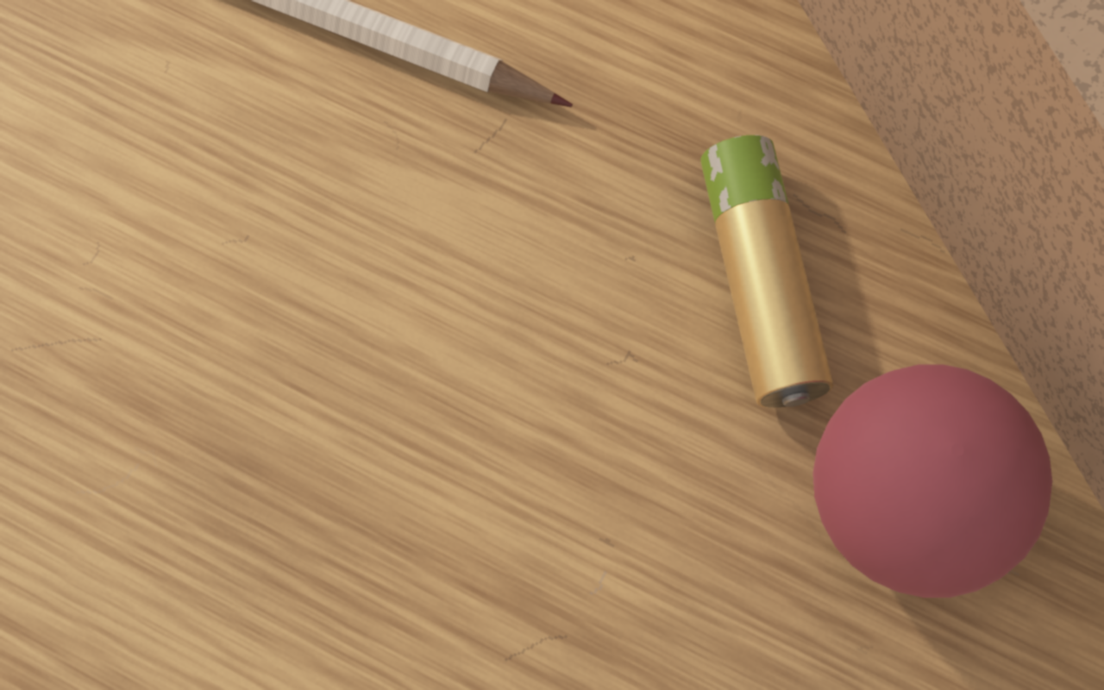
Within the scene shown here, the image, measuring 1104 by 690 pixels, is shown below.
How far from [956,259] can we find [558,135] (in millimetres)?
81

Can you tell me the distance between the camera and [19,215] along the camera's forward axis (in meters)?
0.320

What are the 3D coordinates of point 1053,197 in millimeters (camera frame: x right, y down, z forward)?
(81, -24, 266)

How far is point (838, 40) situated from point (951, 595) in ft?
0.370

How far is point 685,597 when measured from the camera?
296mm

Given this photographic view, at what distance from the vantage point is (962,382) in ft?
0.892

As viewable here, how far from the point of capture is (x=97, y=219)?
0.320 metres

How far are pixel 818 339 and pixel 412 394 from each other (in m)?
0.076

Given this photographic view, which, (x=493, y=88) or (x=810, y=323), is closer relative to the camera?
(x=810, y=323)

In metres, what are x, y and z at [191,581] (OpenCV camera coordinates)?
(-0.065, 0.043, 0.297)

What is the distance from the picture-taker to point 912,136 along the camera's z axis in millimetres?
309

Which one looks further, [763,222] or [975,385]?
[763,222]

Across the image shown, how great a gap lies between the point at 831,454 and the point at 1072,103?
0.226 feet

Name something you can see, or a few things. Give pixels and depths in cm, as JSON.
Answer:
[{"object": "ball", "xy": [932, 480], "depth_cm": 26.2}]

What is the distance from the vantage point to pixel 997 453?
0.264 meters

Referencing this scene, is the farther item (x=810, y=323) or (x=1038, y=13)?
(x=810, y=323)

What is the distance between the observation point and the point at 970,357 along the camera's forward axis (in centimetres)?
31.0

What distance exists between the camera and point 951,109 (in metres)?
0.288
